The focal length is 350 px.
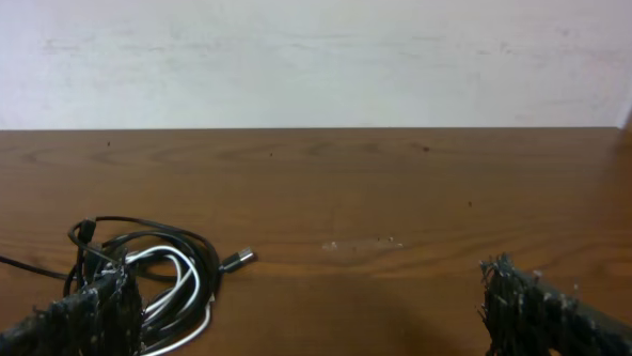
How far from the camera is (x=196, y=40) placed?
531mm

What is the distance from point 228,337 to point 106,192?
292 mm

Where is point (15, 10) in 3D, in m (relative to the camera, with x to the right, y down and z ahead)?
(-0.453, -0.253, 0.503)

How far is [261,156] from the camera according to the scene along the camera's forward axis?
524 mm

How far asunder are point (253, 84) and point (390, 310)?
41.8 cm

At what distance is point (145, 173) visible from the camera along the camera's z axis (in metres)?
0.485

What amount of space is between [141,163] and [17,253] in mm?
198

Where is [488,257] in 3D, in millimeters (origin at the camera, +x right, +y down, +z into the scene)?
(169, 77, 342)

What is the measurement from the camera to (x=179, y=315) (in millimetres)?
265

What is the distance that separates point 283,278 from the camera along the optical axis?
1.052 feet

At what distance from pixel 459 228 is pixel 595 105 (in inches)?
16.76

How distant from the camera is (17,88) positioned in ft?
1.839

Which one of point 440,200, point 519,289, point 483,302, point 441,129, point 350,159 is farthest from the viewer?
point 441,129

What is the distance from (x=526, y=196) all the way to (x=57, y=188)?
0.611m

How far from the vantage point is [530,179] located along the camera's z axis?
464 millimetres

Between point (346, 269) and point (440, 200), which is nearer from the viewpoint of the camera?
point (346, 269)

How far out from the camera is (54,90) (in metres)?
0.564

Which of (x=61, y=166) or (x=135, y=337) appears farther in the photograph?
(x=61, y=166)

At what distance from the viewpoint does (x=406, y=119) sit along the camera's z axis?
604 mm

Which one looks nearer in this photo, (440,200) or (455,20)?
(440,200)

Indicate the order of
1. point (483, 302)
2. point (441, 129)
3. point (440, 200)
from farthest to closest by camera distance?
point (441, 129) → point (440, 200) → point (483, 302)

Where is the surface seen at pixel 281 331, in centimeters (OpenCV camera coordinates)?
(-2.8, 12.2, 27.3)

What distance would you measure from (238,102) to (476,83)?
39.7cm
